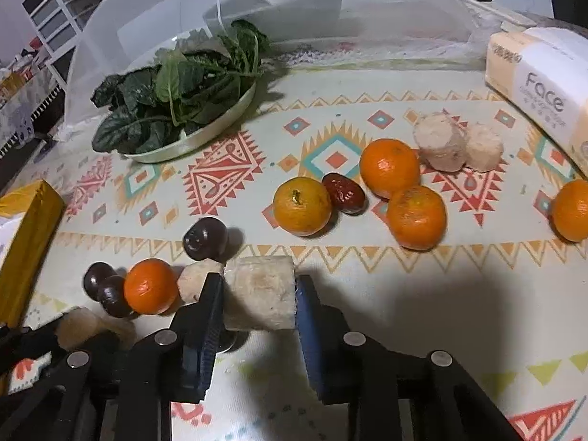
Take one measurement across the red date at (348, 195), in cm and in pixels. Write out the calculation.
Actual span ≈ 2.8 cm
Edge pixels: (335, 172), (358, 214)
Span in pixels = sqrt((358 - 335)^2 + (214 - 172)^2) = 48 px
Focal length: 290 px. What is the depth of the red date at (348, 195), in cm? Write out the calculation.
Depth = focal length * actual span / span in pixels = 290 * 2.8 / 48 = 16.9 cm
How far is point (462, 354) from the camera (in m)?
0.100
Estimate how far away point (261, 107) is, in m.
0.278
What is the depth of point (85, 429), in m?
0.046
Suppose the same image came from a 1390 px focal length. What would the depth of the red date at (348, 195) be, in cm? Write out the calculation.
Depth = focal length * actual span / span in pixels = 1390 * 2.8 / 48 = 81.1 cm
